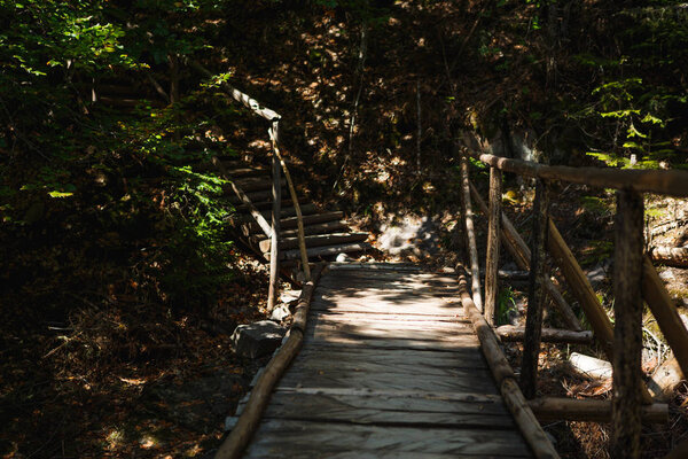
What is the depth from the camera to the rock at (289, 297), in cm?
752.0
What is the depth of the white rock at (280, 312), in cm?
697.7
